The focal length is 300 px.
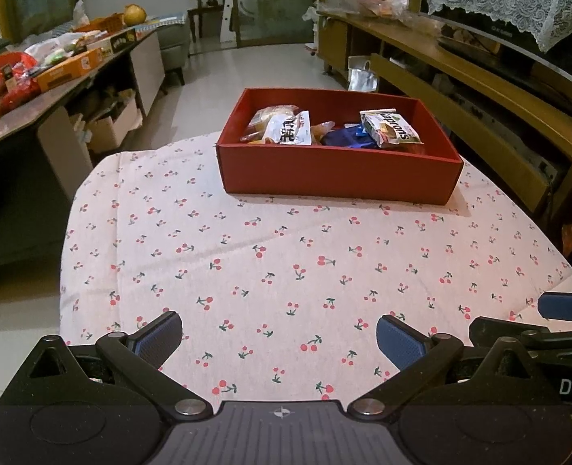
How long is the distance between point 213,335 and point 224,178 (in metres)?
0.185

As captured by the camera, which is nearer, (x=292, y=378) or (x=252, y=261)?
(x=292, y=378)

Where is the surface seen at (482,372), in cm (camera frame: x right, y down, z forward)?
(5.4, 3.7, 6.3)

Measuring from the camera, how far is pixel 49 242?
496mm

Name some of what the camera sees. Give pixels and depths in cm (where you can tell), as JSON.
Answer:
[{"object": "dark side table", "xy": [19, 108]}, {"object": "long wooden TV cabinet", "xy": [505, 88], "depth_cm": 41.6}, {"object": "cherry-print tablecloth", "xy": [282, 250], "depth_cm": 30.4}, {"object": "red box", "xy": [335, 171], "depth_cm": 33.0}, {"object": "blue wrapper", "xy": [343, 139], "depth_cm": 40.4}]

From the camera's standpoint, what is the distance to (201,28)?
2775mm

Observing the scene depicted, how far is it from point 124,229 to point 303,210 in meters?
0.213

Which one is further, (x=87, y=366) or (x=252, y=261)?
(x=252, y=261)

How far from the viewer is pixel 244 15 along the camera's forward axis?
2150mm

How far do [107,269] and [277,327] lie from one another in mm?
191

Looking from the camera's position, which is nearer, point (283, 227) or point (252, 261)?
point (252, 261)

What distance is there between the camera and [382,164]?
1.038 ft

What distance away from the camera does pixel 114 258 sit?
0.960 ft

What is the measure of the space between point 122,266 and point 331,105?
37.7 cm

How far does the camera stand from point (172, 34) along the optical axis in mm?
1277

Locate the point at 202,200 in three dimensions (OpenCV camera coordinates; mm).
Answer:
(-102, -40, 359)

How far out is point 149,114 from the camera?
1.246 meters

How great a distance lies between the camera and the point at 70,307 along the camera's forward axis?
0.241 metres
